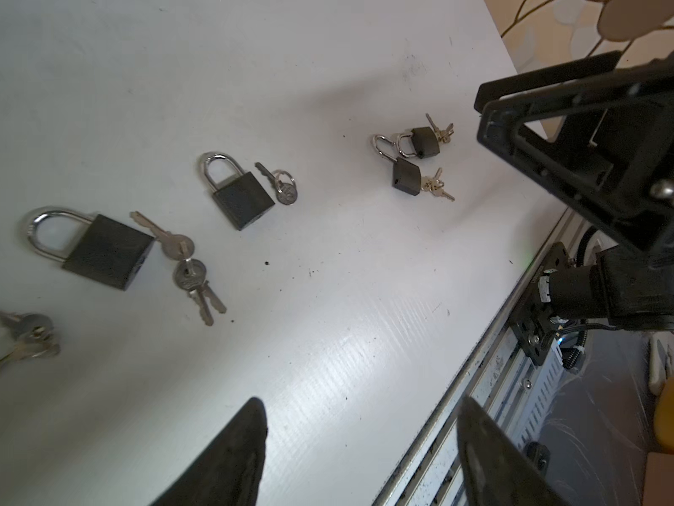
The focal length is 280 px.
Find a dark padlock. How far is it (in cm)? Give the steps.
Position in the image: (405, 169)
Edge pixels: (372, 144), (420, 191)
Size in pixels = sqrt((420 - 372)^2 + (191 - 144)^2) = 67 px
Physical size: about 6.6 cm
Distance = focal length * physical size / size in pixels = 280 * 6.6 / 67 = 27.6 cm
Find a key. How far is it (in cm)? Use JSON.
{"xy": [177, 251], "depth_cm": 17.7}
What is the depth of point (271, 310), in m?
0.203
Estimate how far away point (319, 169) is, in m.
0.248
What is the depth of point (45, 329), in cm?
14.1
